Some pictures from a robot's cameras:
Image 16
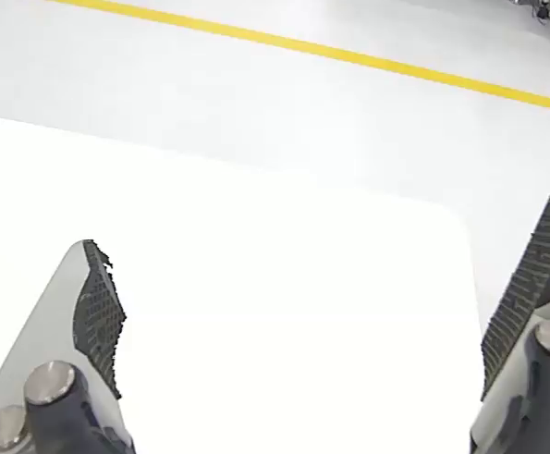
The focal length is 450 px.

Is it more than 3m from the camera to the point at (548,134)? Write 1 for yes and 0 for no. 0
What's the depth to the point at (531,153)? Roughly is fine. about 1.6m
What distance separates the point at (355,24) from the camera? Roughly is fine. about 2.1m
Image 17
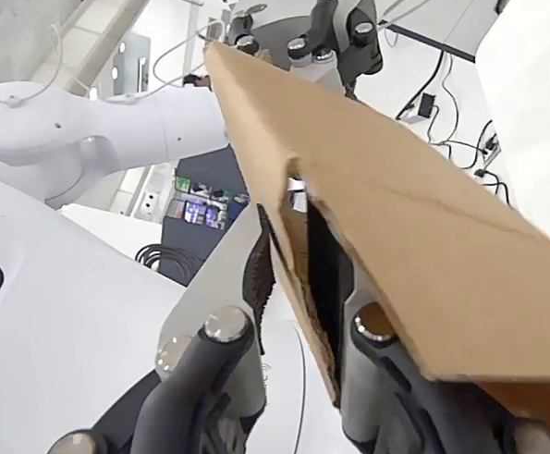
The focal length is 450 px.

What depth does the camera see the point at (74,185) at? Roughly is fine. about 0.5m
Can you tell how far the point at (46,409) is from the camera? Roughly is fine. about 0.3m
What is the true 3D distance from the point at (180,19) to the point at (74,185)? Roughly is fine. about 7.1m
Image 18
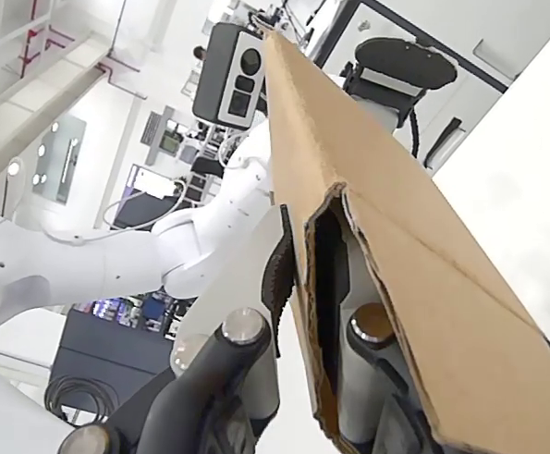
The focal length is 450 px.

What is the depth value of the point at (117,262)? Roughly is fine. about 0.6m
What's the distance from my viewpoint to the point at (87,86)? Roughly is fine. about 7.0m
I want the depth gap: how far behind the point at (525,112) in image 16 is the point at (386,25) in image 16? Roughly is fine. about 0.4m
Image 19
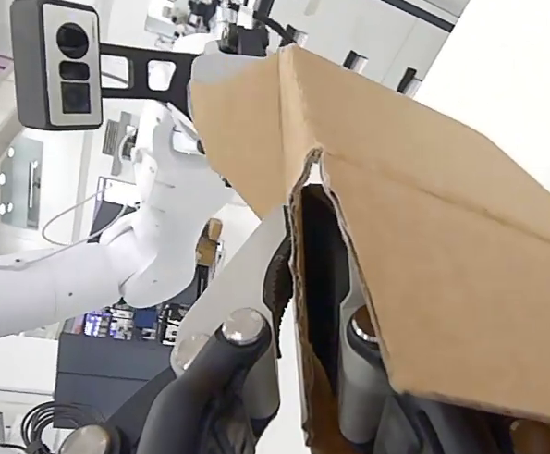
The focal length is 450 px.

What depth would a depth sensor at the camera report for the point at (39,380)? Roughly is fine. about 4.8m
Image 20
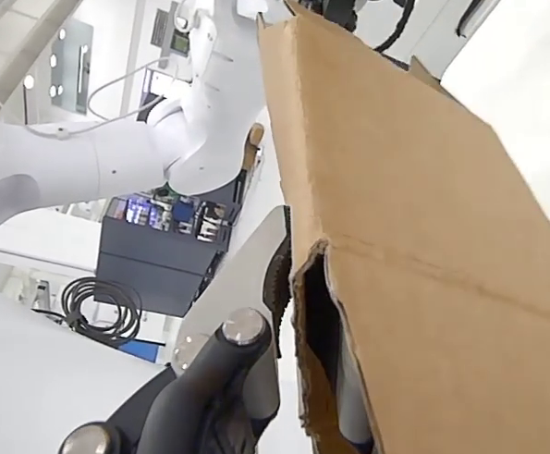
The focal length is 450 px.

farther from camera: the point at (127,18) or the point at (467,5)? the point at (127,18)
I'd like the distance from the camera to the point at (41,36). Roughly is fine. about 6.4m
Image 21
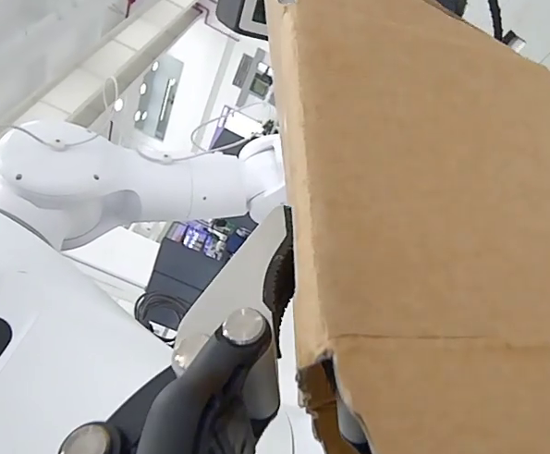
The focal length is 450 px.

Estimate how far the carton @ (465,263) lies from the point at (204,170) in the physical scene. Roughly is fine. about 0.5m
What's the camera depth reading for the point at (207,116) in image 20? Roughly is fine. about 0.4m
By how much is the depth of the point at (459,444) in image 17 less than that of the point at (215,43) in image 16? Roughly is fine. 1.8m
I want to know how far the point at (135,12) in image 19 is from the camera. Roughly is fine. about 6.4m
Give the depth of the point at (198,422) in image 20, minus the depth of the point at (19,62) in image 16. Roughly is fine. -1.6m
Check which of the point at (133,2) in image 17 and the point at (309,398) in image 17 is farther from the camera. the point at (133,2) in image 17
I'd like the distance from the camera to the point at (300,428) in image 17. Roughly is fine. about 0.4m
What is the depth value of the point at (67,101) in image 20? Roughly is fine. about 6.7m
